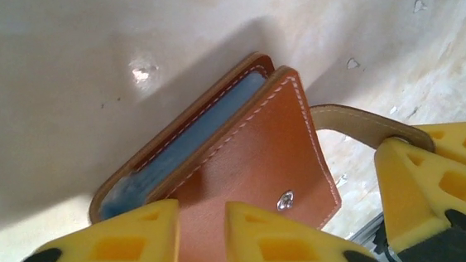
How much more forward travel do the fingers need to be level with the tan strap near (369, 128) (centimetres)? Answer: Roughly 4.5 cm.
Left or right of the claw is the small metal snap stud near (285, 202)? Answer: Right.
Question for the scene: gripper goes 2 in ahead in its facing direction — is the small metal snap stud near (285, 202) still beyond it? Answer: No.
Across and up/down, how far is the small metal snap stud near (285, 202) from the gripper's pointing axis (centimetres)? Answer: 3.3 cm to the right, then 2.4 cm down.
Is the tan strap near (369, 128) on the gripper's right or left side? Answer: Right.
